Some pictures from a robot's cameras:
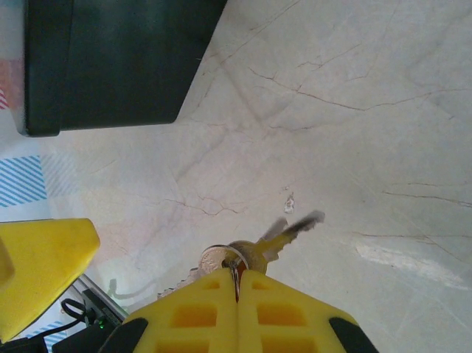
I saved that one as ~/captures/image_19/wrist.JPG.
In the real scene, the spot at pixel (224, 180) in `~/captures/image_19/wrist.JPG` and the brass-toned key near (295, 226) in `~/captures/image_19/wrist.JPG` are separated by 52 mm, point to point.
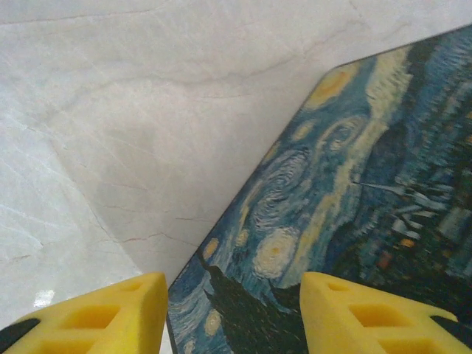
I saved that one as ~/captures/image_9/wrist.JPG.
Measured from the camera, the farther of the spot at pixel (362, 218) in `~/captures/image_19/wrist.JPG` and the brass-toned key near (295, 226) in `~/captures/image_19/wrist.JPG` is the brass-toned key near (295, 226) in `~/captures/image_19/wrist.JPG`.
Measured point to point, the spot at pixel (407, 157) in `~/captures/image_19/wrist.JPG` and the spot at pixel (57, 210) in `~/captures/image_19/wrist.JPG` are 524 mm apart.
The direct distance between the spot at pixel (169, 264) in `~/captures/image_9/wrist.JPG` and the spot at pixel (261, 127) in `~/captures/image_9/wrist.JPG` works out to 137 mm.
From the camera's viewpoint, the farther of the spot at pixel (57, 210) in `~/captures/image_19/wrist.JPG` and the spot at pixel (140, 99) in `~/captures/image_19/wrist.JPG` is the spot at pixel (57, 210) in `~/captures/image_19/wrist.JPG`.
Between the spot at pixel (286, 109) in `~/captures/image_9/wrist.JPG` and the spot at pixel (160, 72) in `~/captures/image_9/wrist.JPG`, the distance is 110 mm.
